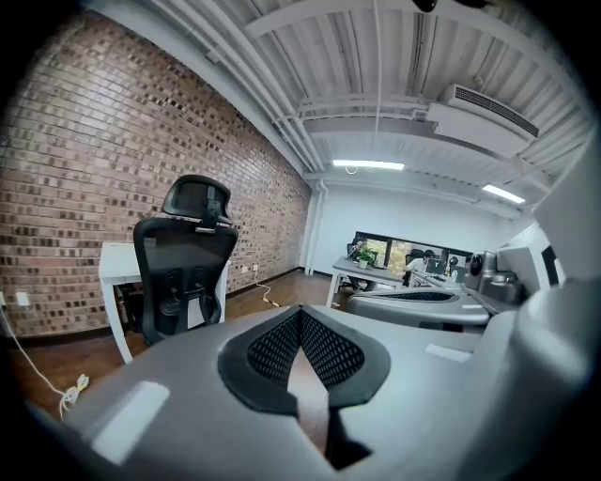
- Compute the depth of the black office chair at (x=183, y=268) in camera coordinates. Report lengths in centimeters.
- 53.2 cm
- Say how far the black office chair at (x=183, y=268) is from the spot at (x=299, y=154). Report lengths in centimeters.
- 258.3 cm
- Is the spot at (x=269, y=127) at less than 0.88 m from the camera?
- No
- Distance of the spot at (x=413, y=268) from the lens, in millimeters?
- 2325 mm
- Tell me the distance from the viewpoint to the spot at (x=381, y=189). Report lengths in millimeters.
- 3322 mm
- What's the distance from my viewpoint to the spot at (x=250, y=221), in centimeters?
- 193.4 cm
